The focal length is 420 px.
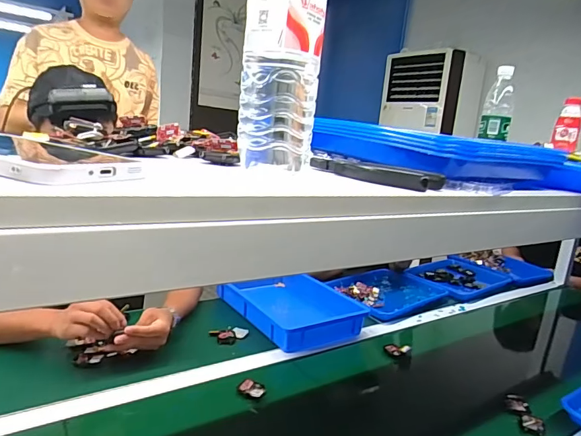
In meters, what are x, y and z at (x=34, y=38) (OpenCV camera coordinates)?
(-0.761, -0.532, 1.246)

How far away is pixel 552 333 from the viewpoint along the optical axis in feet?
5.068

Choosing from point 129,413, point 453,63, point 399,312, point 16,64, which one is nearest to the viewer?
point 129,413

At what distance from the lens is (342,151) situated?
22.78 inches

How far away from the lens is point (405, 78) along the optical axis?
2384 mm

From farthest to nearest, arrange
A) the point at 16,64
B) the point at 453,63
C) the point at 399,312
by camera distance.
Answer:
the point at 453,63 > the point at 16,64 > the point at 399,312

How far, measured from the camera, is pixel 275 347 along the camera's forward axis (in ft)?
2.901

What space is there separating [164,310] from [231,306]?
8.96 inches

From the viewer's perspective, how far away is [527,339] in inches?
66.89

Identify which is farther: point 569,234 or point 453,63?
point 453,63

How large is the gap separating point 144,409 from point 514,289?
1206mm

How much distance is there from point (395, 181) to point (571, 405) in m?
0.616

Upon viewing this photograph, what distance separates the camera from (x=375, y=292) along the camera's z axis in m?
1.208

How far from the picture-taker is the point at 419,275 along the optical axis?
1411 millimetres

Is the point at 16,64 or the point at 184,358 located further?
the point at 16,64

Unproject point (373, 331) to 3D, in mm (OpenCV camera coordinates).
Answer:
(200, 273, 1012)

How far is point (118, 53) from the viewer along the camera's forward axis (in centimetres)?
135.0

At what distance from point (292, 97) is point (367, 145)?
225mm

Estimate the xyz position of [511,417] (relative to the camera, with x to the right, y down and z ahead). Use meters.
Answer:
(0.385, 0.348, 0.733)

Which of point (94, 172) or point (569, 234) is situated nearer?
point (94, 172)

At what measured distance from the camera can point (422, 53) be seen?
221.8 cm

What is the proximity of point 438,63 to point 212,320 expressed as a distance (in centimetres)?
187.9

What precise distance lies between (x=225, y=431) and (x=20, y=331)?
0.420 m
